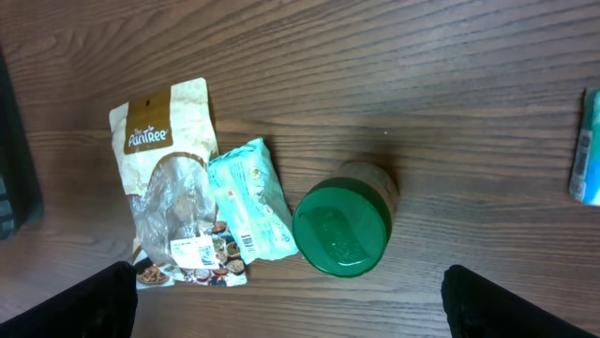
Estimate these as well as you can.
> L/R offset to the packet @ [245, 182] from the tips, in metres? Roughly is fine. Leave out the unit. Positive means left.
0.05
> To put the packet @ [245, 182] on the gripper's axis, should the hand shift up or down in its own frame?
down
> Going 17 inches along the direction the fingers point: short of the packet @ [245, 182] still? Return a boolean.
False
